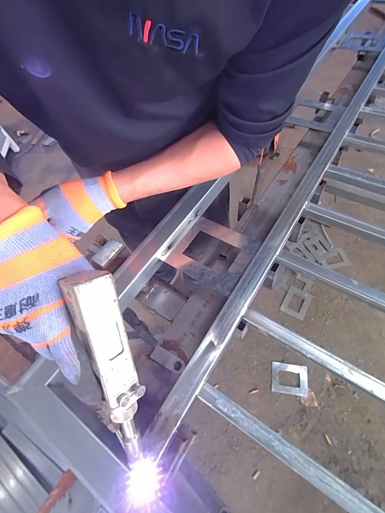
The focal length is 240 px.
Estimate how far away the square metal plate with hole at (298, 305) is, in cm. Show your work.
Endpoints: (301, 290), (290, 315)
Actual span ≈ 14.5 cm
Span in pixels = √((301 − 290)² + (315 − 290)²) = 27 px
Depth = focal length × actual span / span in pixels = 240 × 14.5 / 27 = 128.9 cm
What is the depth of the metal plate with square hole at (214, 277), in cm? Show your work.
Endpoints: (184, 236), (243, 271)
Actual span ≈ 12.5 cm
Span in pixels = √((243 − 184)² + (271 − 236)²) = 69 px
Depth = focal length × actual span / span in pixels = 240 × 12.5 / 69 = 43.5 cm
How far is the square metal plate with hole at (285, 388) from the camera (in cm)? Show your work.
Endpoints: (270, 379), (308, 379)
Actual span ≈ 16.5 cm
Span in pixels = 308 − 270 = 38 px
Depth = focal length × actual span / span in pixels = 240 × 16.5 / 38 = 104.2 cm
